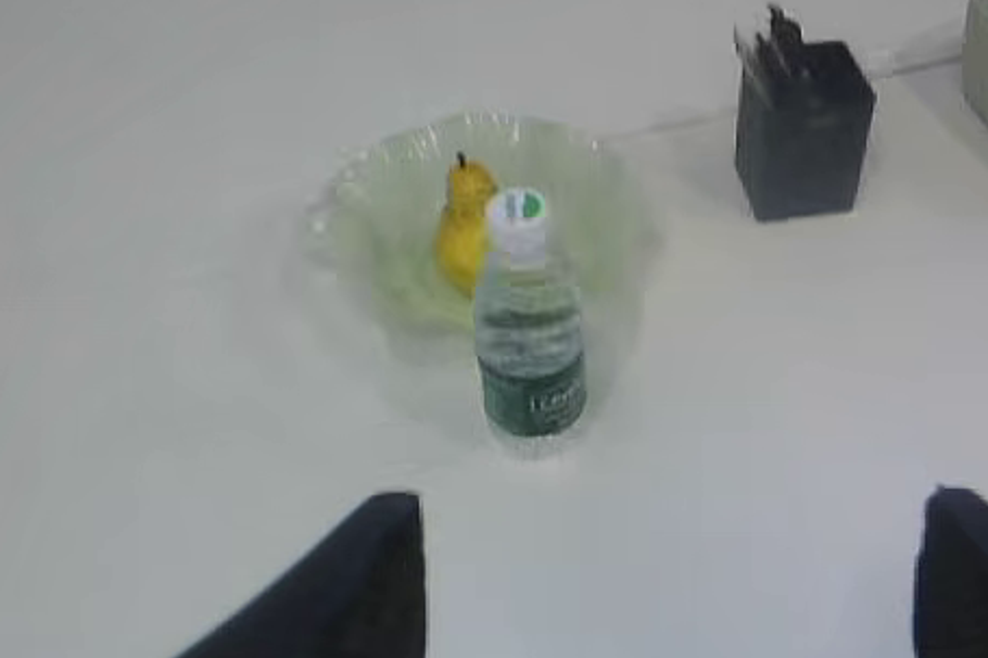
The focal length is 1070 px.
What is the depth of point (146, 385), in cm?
66.9
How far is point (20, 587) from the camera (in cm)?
57.4
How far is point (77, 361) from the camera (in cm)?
68.3
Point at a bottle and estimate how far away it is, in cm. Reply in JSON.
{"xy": [526, 309], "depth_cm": 54.2}
